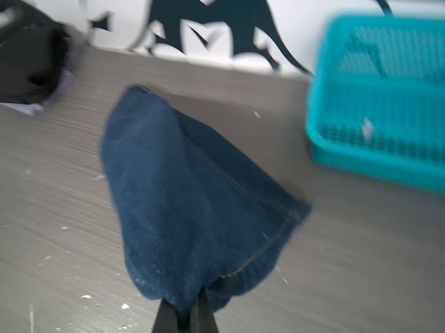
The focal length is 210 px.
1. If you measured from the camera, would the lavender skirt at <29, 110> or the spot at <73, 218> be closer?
the spot at <73, 218>
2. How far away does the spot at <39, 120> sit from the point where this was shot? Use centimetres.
Close to 50.6 centimetres.
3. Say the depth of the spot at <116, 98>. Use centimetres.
That's 51.7 centimetres.
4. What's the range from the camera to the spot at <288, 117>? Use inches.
Looks like 18.2 inches.
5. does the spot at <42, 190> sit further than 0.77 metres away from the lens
nope
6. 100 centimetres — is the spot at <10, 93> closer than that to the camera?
yep
